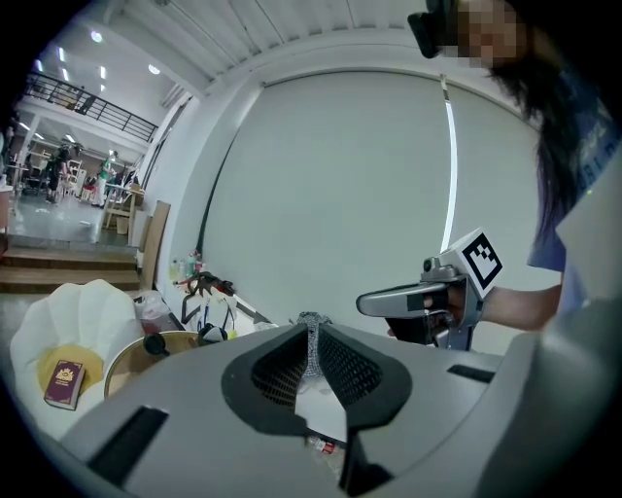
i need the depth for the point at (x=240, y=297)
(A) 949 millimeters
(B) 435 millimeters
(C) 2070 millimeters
(A) 949 millimeters
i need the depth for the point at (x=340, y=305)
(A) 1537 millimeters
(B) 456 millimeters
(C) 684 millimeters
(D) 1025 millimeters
(C) 684 millimeters
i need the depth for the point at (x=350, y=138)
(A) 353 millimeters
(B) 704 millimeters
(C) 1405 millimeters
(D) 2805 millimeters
(B) 704 millimeters
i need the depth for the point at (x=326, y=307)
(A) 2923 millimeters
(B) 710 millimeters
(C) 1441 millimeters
(B) 710 millimeters
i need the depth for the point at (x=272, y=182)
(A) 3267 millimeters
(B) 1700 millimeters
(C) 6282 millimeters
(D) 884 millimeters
(D) 884 millimeters
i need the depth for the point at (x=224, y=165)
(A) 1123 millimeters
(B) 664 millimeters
(A) 1123 millimeters
